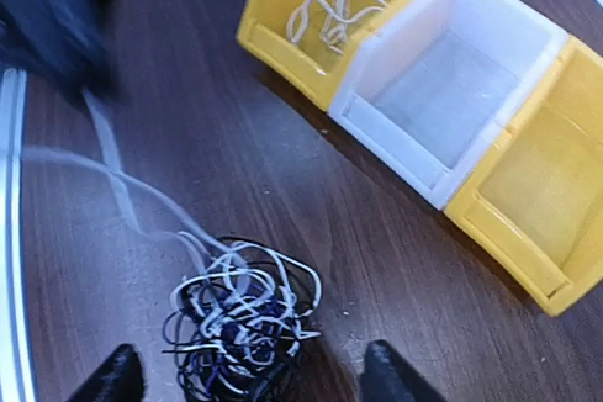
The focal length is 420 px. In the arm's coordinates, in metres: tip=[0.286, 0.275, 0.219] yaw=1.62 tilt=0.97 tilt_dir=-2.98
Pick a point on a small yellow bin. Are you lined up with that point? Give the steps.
Small yellow bin: pixel (545, 201)
Going straight down, the gripper lands at: (304, 369)
Error right in the picture ≈ 0.212 m
Error up in the picture ≈ 0.102 m
Picture right, in the arm's axes = (cos(yaw), sin(yaw)) = (cos(1.62), sin(1.62)) = (-0.049, 0.999)
Picture up, in the arm's axes = (-sin(yaw), cos(yaw)) = (-0.999, -0.049)
Move = error right * picture right + error up * picture up = 0.212 * (-0.049, 0.999) + 0.102 * (-0.999, -0.049) = (-0.112, 0.207) m
Target = tip + move = (0.286, 0.275) + (-0.112, 0.207) = (0.174, 0.482) m
Distance to move = sqrt((-0.112)^2 + 0.207^2) = 0.235 m
Lined up (within 0.02 m)? 0.235 >= 0.02, so no
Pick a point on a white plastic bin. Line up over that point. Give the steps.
White plastic bin: pixel (433, 86)
Going straight down, the gripper lands at: (304, 369)
Error right in the picture ≈ 0.137 m
Error up in the picture ≈ 0.226 m
Picture right, in the arm's axes = (cos(yaw), sin(yaw)) = (cos(1.62), sin(1.62)) = (-0.049, 0.999)
Picture up, in the arm's axes = (-sin(yaw), cos(yaw)) = (-0.999, -0.049)
Move = error right * picture right + error up * picture up = 0.137 * (-0.049, 0.999) + 0.226 * (-0.999, -0.049) = (-0.232, 0.126) m
Target = tip + move = (0.286, 0.275) + (-0.232, 0.126) = (0.054, 0.401) m
Distance to move = sqrt((-0.232)^2 + 0.126^2) = 0.264 m
Already lined up (within 0.02 m)? 0.264 >= 0.02, so no
